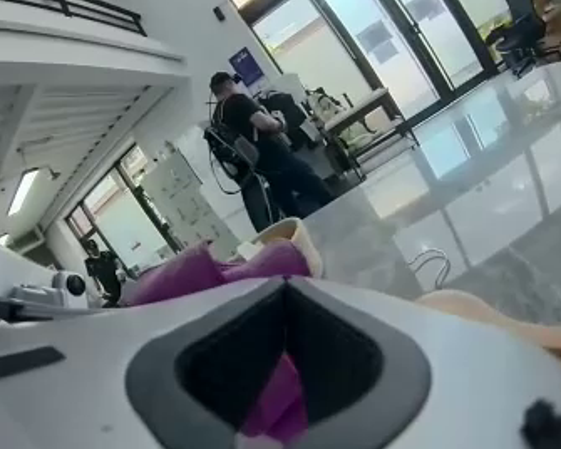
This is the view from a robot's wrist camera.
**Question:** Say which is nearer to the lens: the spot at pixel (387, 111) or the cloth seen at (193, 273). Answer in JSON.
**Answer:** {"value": "cloth seen at (193, 273)"}

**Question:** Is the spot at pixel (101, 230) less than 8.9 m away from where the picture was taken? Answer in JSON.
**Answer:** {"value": true}

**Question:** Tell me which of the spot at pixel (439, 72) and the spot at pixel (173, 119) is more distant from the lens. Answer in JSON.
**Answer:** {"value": "spot at pixel (173, 119)"}

